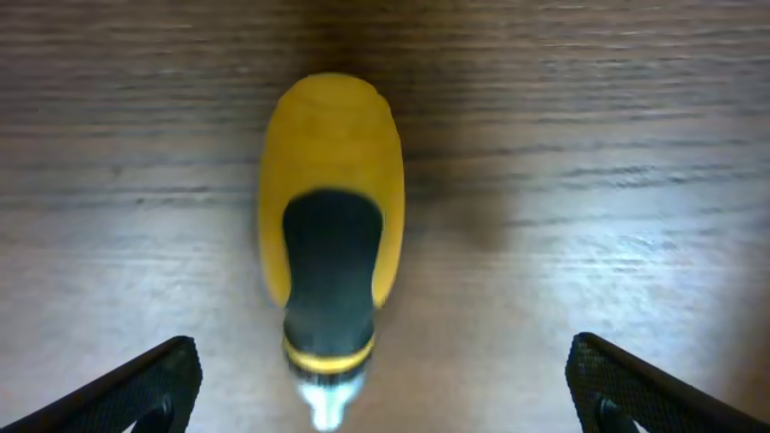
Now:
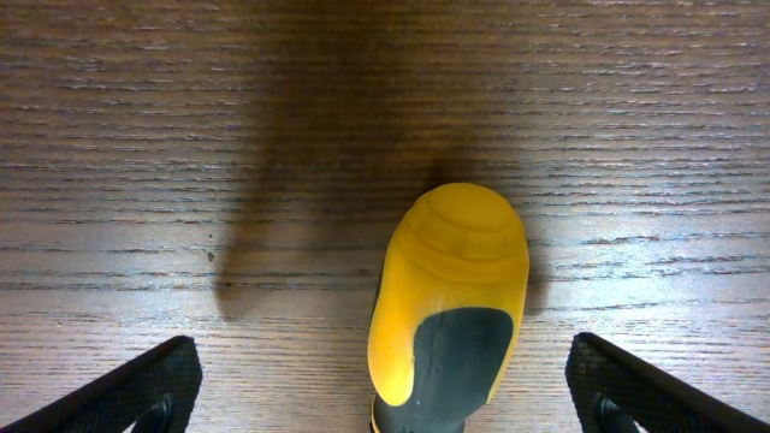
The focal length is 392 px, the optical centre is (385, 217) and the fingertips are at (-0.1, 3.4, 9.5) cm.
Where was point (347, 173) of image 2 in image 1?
[237, 78]
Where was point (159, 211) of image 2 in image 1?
[64, 123]
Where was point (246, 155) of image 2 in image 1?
[134, 59]
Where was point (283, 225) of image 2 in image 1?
[183, 137]
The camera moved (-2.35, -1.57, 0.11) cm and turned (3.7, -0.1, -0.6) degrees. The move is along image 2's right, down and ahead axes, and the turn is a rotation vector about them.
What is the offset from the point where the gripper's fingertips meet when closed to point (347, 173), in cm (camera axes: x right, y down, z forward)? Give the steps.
Match in image 1: (237, 78)
Lens distortion: small
Without the rotation = (237, 78) rotated by (-3.7, 0.1, 0.6) degrees = (242, 104)
Parallax in x = 242 - 347 = -105 px
Pixels from centre = 242 - 385 = -143 px
Depth = (focal length × move right - pixels from centre × move ahead) / parallax = (392 × (-2.35) - (-143) × 0.11) / (-105) = (-921.2 - (-15.73)) / (-105) = -905.47 / (-105) = 8.6 cm
Right of the camera = (x - centre x) × depth / focal length = (347 - 385) × 8.6 / 392 = -0.8 cm
Down from the camera = (y - centre y) × depth / focal length = (173 - 217) × 8.6 / 392 = -1.0 cm
From the fingertips = (right, down, depth) - fingertips = (-0.8, -1.0, 8.6) - (-0.1, 3.4, 9.5) = (-0.7, -4.4, -0.9) cm
Between the fingers? no
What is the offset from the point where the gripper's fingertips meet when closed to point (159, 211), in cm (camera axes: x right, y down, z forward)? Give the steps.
Match in image 1: (64, 123)
Lens distortion: small
Without the rotation = (64, 123) rotated by (-3.7, 0.1, 0.6) degrees = (70, 146)
Parallax in x = 70 - 159 = -89 px
Pixels from centre = 70 - 385 = -315 px
Depth = (focal length × move right - pixels from centre × move ahead) / parallax = (392 × (-2.35) - (-315) × 0.11) / (-89) = (-921.2 - (-34.65)) / (-89) = -886.55 / (-89) = 10.0 cm
Right of the camera = (x - centre x) × depth / focal length = (159 - 385) × 10.0 / 392 = -5.8 cm
Down from the camera = (y - centre y) × depth / focal length = (211 - 217) × 10.0 / 392 = -0.2 cm
From the fingertips = (right, down, depth) - fingertips = (-5.8, -0.2, 10.0) - (-0.1, 3.4, 9.5) = (-5.7, -3.6, 0.5) cm
Between the fingers? no
